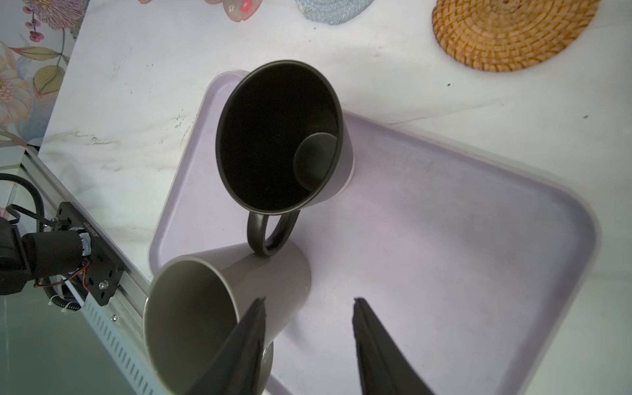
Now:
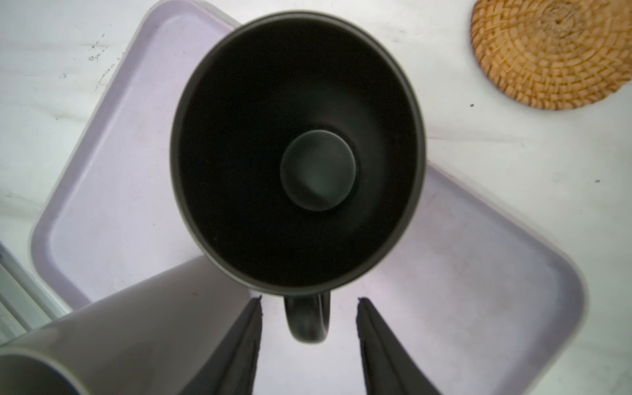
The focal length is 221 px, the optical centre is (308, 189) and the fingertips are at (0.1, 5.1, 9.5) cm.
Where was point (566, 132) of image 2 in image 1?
[541, 83]
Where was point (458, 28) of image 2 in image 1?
[424, 32]
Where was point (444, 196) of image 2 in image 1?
[440, 162]
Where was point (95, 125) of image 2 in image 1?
[182, 168]
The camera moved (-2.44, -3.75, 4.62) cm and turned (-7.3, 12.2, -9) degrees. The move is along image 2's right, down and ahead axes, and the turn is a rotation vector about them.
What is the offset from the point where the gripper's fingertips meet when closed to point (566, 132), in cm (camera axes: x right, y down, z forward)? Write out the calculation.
Match in image 1: (541, 83)
Lens distortion: small
Corrected for the turn = (541, 83) rotated by (7.3, -12.2, 9) degrees = (481, 100)
Parallax in x = 481 - 566 = -85 px
Pixels from centre = 481 - 308 = 173 px
Depth = (focal length * move right - pixels from centre * move ahead) / parallax = (221 * (-2.44) - 173 * 4.62) / (-85) = (-539.24 - 799.26) / (-85) = -1338.5 / (-85) = 15.7 cm
Right of the camera: about 18.4 cm
Down from the camera: about -3.7 cm
Offset = (right, down, depth) - fingertips = (18.4, -3.7, 15.7) - (0.1, 5.1, 9.5) = (18.3, -8.8, 6.2) cm
Would closing now pinch that exact spot? no
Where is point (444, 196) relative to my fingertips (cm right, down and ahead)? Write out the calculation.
Match in image 1: (440, 162)
Lens distortion: small
Corrected for the turn = (440, 162) rotated by (7.3, -12.2, 9) degrees = (389, 153)
Parallax in x = 389 - 444 = -55 px
Pixels from centre = 389 - 308 = 81 px
Depth = (focal length * move right - pixels from centre * move ahead) / parallax = (221 * (-2.44) - 81 * 4.62) / (-55) = (-539.24 - 374.22) / (-55) = -913.46 / (-55) = 16.6 cm
Right of the camera = (x - centre x) * depth / focal length = (444 - 308) * 16.6 / 221 = 10.2 cm
Down from the camera = (y - centre y) * depth / focal length = (196 - 189) * 16.6 / 221 = 0.5 cm
Offset = (right, down, depth) - fingertips = (10.2, 0.5, 16.6) - (0.1, 5.1, 9.5) = (10.1, -4.6, 7.1) cm
Would closing now pinch that exact spot? no
